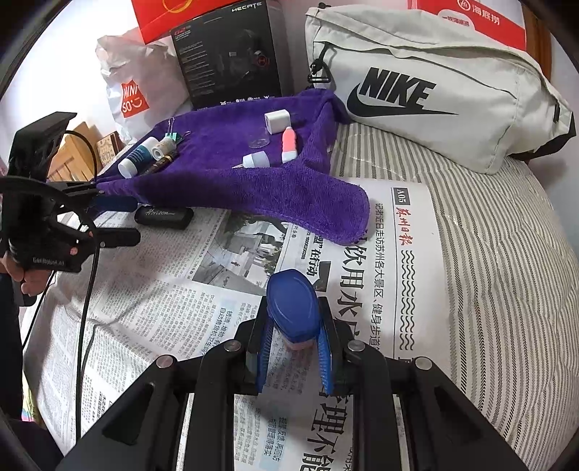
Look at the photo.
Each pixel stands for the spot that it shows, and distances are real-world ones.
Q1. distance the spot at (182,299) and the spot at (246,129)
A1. The direct distance between the spot at (182,299) and the spot at (246,129) works out to 25.9 cm.

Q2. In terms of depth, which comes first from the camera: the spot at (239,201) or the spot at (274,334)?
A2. Of the spot at (239,201) and the spot at (274,334), the camera is closer to the spot at (274,334).

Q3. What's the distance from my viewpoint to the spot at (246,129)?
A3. From where the picture was taken, the spot at (246,129) is about 29.2 cm away.

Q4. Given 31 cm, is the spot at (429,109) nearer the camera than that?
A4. yes

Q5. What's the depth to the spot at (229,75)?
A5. Seen from the camera, the spot at (229,75) lies at a depth of 32.5 cm.

